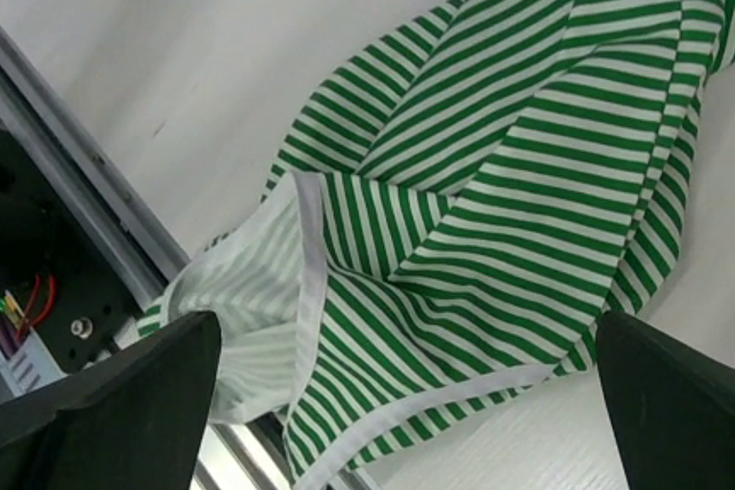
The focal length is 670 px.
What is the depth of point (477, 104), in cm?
34.1
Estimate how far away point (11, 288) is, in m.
0.462
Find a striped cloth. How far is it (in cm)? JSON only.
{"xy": [477, 188], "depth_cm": 31.5}
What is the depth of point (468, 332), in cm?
30.9
